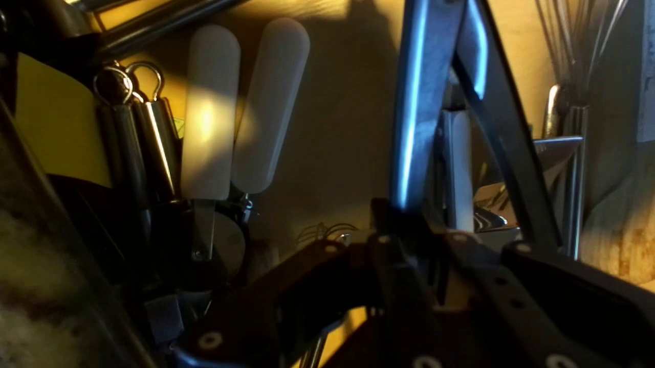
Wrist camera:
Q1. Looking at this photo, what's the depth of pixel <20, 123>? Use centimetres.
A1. 15.7cm

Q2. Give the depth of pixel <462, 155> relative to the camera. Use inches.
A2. 9.7in

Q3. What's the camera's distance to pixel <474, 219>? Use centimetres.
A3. 27.5cm

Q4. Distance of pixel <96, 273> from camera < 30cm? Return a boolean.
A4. True

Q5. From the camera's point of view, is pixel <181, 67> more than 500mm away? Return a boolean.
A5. False

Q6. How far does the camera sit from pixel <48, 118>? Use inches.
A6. 6.9in

